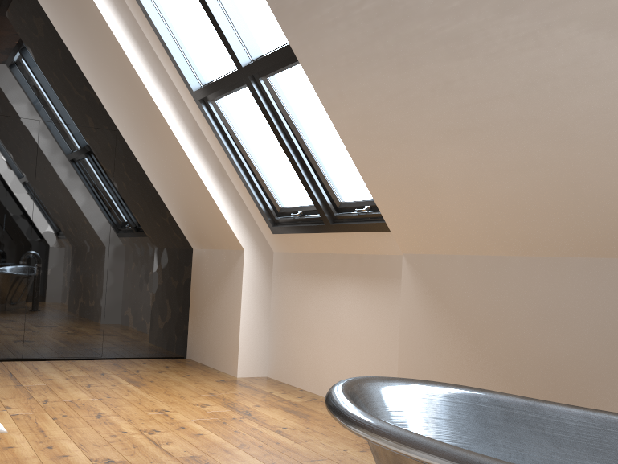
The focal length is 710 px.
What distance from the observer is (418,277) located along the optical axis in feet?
12.5

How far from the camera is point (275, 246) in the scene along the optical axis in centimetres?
568

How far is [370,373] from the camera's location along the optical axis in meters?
4.54

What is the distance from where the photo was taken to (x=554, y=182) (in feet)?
9.24

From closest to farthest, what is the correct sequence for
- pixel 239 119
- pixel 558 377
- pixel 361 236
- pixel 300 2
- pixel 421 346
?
pixel 558 377 < pixel 300 2 < pixel 421 346 < pixel 361 236 < pixel 239 119

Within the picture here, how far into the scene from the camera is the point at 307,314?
17.2ft

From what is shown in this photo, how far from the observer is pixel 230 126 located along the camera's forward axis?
17.1 ft

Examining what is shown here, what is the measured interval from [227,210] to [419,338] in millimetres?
2289

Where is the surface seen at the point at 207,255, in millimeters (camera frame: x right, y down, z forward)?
(-895, 206, 6257)

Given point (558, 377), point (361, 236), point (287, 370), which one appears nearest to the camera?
point (558, 377)

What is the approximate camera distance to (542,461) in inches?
78.3

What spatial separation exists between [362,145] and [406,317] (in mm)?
958

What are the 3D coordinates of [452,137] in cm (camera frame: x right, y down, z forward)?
(62, -41, 309)

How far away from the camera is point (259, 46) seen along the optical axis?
4.29 m

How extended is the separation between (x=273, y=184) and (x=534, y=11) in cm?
304

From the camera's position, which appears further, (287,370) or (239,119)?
(287,370)

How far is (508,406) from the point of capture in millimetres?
2074

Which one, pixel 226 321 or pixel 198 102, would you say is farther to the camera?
pixel 226 321

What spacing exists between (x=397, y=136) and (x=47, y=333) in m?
3.85

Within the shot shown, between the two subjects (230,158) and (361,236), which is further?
(230,158)

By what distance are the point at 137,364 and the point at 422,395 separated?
4.27 metres

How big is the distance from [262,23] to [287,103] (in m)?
0.53

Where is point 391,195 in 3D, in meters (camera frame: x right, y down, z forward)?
(0.42, -0.19, 3.68)
